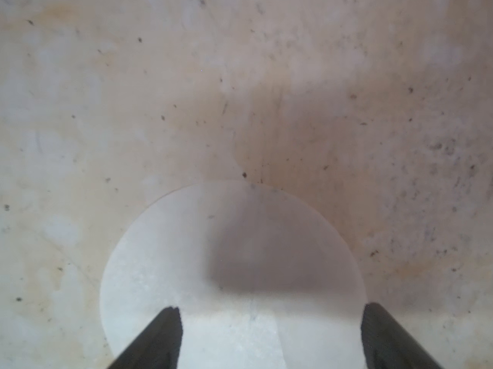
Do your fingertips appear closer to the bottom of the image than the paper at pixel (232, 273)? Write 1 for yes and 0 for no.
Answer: 1
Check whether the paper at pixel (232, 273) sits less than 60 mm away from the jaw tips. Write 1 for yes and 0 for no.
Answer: 1
